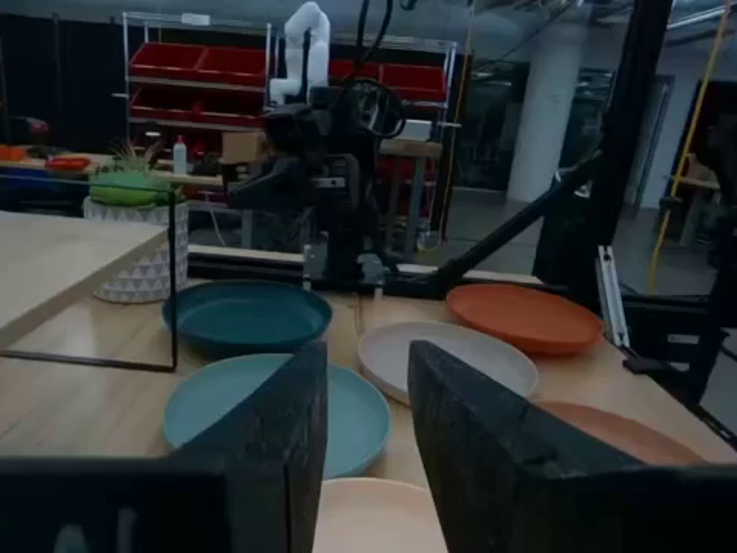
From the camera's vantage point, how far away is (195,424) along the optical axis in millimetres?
398

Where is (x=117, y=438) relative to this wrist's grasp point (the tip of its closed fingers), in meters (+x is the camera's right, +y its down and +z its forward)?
(-0.196, 0.105, 0.258)

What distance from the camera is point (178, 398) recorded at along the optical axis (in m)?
0.408

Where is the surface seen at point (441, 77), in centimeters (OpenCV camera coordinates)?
(50.8, -140.6, 357.2)

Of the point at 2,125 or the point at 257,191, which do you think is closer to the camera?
the point at 257,191

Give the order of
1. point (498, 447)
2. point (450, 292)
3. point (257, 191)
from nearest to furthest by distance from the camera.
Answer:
point (498, 447), point (257, 191), point (450, 292)

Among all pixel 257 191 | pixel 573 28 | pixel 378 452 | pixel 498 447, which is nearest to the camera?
pixel 498 447

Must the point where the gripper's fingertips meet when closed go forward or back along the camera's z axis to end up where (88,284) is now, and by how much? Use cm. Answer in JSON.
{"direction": "forward", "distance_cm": 18.6}

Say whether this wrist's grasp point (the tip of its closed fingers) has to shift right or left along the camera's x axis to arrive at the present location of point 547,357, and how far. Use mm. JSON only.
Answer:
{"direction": "right", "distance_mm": 211}

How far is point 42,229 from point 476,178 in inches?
191.14

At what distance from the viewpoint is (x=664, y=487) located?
3.9cm

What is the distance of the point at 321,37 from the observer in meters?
2.442

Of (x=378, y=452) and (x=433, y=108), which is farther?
(x=433, y=108)

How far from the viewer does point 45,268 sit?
29.7cm

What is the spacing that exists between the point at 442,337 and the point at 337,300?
6.82 inches

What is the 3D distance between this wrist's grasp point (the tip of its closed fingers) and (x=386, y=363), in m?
0.444

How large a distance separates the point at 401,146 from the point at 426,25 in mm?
2665

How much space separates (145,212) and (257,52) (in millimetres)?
3359

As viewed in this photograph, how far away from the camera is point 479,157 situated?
493.1cm

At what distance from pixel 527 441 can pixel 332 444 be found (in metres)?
0.356

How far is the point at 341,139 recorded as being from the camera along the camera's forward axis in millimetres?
621

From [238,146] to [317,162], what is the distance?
7.719ft

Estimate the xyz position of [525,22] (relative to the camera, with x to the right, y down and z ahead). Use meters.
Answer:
(1.463, -2.380, 4.776)

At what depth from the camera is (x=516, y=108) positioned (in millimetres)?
4884

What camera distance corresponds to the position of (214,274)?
2.448 ft

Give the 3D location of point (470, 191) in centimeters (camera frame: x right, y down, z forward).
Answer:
(101.8, -85.9, 512.4)

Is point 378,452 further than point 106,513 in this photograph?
Yes
